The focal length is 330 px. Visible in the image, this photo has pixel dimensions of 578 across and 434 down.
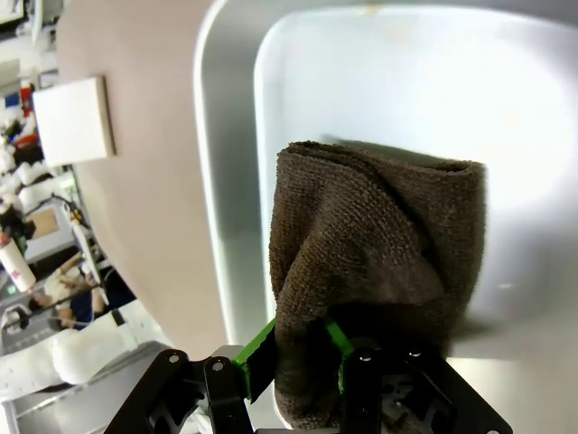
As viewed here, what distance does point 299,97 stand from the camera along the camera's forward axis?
0.136 m

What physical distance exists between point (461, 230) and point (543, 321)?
0.049 m

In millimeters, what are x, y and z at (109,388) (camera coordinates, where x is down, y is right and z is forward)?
(1809, -1983, 2948)

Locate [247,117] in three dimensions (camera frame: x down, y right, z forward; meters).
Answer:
(-0.052, -0.020, 0.156)

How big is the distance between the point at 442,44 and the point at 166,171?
24.3cm

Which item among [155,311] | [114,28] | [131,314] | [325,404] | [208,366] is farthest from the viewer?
[131,314]

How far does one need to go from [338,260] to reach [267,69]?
0.306ft

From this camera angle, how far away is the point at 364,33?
103 mm

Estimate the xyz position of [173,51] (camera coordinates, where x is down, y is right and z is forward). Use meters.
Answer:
(-0.121, -0.081, 0.200)

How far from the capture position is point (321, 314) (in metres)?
0.115

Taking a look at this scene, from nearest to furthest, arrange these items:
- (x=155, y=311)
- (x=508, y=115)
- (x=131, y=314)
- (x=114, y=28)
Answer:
(x=508, y=115)
(x=114, y=28)
(x=155, y=311)
(x=131, y=314)

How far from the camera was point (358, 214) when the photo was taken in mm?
103

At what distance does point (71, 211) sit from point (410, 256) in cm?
251.9

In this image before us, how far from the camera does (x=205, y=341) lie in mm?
367

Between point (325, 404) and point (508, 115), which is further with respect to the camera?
point (325, 404)

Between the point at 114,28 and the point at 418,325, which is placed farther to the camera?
the point at 114,28

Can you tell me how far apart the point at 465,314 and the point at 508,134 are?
2.72 inches

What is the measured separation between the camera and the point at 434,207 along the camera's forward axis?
0.306ft

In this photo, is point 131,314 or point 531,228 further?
point 131,314

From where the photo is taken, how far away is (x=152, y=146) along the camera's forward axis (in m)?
0.279

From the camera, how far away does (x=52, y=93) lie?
1.060 ft

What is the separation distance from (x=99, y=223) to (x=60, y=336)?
0.314m

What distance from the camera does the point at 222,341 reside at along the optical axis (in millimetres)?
323
